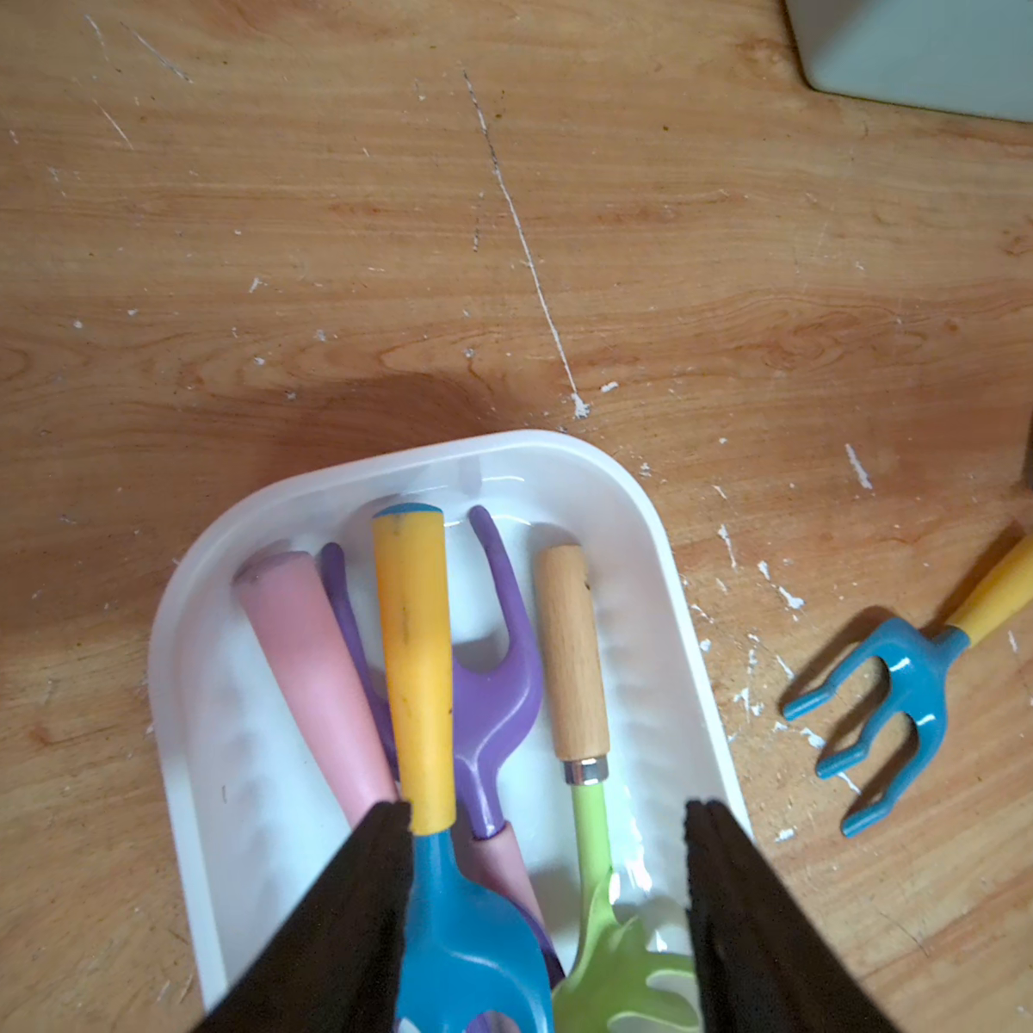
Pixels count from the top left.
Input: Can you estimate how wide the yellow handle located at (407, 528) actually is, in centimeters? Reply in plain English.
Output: The yellow handle located at (407, 528) measures 2.2cm across.
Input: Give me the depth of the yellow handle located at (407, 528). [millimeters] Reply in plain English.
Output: From the viewpoint of this photo, the yellow handle located at (407, 528) is 197mm away.
